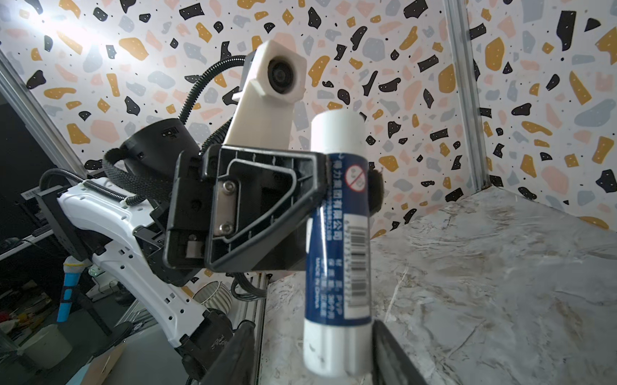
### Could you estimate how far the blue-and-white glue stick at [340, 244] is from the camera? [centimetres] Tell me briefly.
Its depth is about 8.4 centimeters.

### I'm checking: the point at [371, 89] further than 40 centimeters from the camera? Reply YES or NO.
YES.

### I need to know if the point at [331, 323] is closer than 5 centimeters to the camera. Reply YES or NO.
NO.

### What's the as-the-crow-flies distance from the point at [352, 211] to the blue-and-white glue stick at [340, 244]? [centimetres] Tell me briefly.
My estimate is 1.2 centimeters.

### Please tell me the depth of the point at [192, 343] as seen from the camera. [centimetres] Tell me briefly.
40.4 centimeters.

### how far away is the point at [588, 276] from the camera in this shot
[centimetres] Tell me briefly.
38.5 centimeters, roughly.

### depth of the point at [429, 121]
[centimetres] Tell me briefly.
69.0 centimeters.

